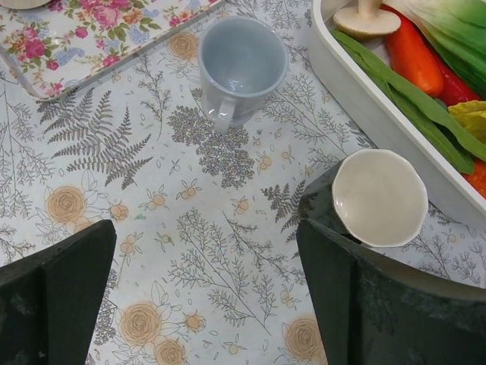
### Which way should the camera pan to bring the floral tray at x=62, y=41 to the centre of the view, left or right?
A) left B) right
A) left

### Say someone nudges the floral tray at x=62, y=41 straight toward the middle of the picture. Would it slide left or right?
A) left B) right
B) right

